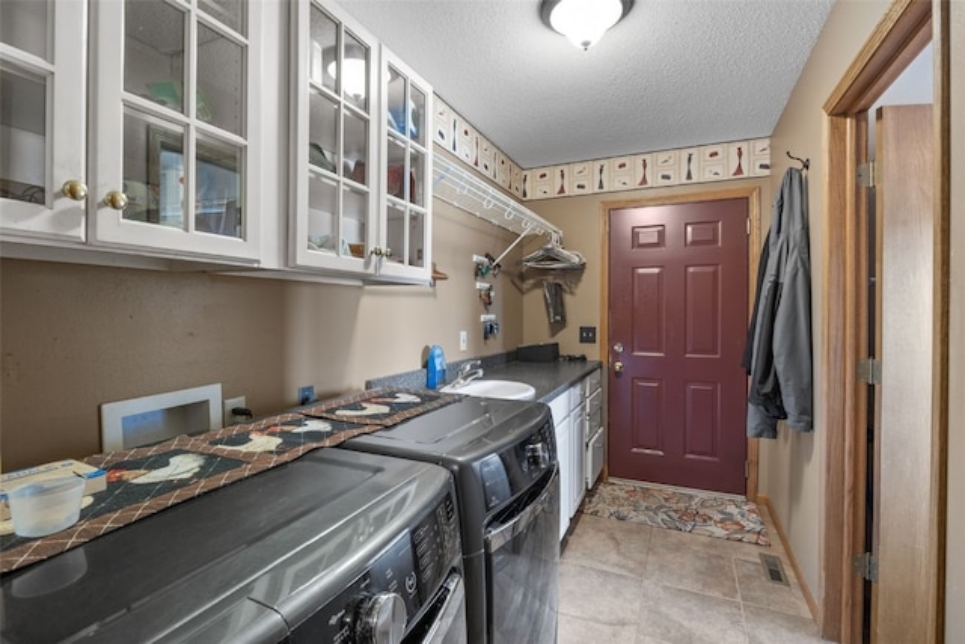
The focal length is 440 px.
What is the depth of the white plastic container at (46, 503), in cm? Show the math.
Opposite edges: (8, 506), (82, 506)
True size ≈ 10.5 cm
Apparent size = 82 - 8 = 74 px
Depth = focal length × true size / apparent size = 440 × 10.5 / 74 = 62.4 cm
